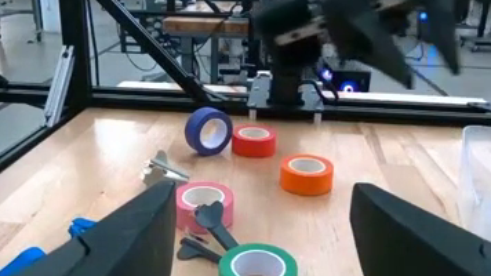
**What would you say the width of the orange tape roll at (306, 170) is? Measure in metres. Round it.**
About 0.06 metres

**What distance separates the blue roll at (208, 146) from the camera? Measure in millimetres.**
About 596 millimetres

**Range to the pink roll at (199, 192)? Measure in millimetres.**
About 461 millimetres

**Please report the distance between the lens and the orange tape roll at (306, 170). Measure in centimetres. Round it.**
About 52 centimetres

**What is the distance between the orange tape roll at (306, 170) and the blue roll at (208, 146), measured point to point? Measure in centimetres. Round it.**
About 14 centimetres

